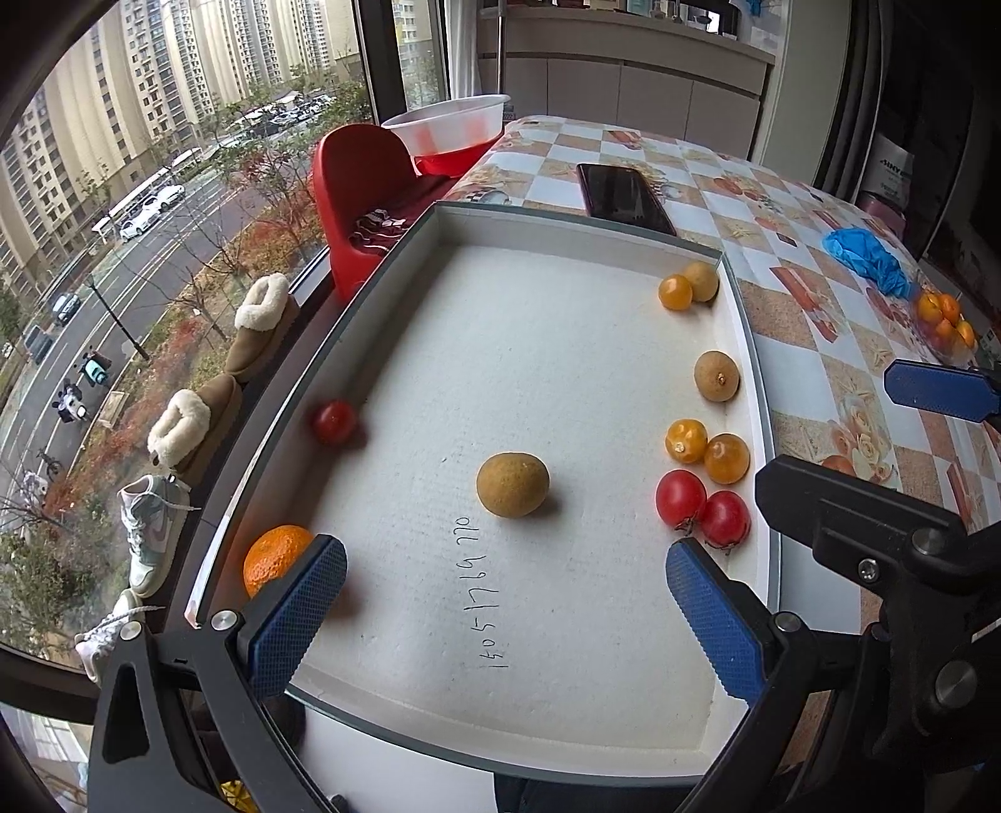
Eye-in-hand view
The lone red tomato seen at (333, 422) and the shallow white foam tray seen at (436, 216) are 0.17 m apart.
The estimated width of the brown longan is 0.03 m.
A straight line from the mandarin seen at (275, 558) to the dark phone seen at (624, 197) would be 0.38 m long.
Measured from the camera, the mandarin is 0.12 m away.
